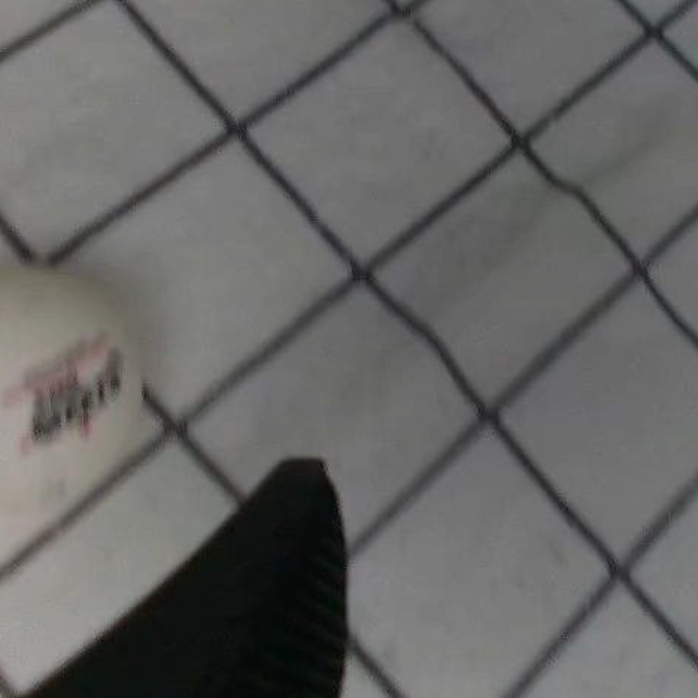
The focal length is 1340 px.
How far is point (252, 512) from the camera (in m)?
0.102
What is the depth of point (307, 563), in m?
0.097
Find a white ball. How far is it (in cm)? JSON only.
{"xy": [14, 375], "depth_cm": 21.5}
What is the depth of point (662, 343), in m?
0.292
